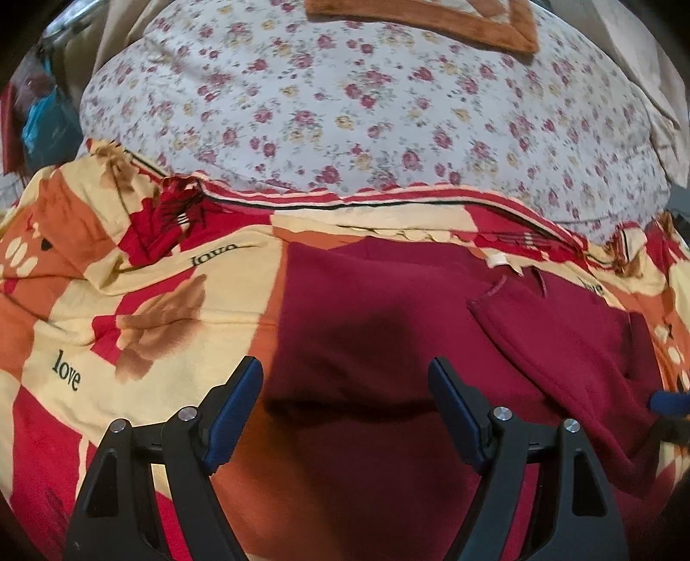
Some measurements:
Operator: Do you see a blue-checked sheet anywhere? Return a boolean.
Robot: false
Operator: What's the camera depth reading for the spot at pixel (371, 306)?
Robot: approx. 17.5 cm
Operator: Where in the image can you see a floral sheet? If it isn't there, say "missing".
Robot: (346, 108)
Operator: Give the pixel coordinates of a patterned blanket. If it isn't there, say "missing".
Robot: (143, 303)
